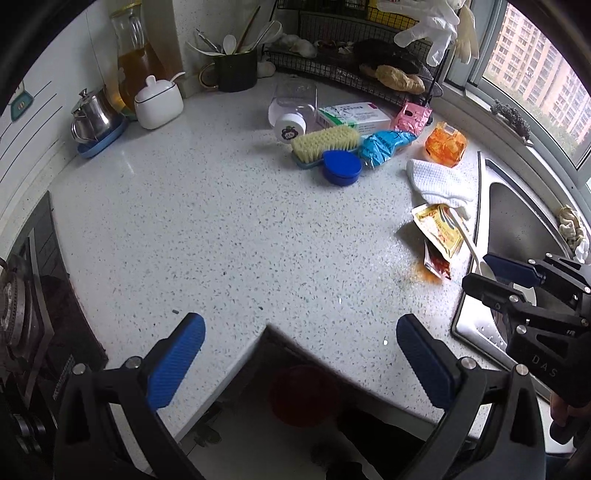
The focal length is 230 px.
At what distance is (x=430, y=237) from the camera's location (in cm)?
19.9

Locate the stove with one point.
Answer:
(21, 314)

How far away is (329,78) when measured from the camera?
0.364 meters

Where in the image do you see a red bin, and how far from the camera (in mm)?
[302,395], 698 mm

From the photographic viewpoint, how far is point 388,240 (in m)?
0.215

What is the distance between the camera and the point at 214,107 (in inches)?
12.87

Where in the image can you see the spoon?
(469, 240)

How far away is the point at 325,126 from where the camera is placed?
0.958 feet

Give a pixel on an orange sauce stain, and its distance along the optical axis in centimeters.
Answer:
(421, 273), 19.9 centimeters

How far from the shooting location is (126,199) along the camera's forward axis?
0.743 ft

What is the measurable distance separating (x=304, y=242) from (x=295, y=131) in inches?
5.45

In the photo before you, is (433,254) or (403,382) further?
(433,254)

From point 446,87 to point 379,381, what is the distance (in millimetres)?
541

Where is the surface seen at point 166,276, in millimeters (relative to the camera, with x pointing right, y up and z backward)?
(-121, -27, -187)

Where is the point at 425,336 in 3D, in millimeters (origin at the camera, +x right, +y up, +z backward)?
(54, -37, -80)

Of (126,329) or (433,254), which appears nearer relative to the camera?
(126,329)

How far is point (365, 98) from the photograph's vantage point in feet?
1.182

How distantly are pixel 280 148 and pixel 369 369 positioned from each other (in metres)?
0.264

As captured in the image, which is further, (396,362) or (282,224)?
(282,224)

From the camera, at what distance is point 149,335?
0.525 ft

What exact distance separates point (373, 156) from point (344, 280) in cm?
15.1
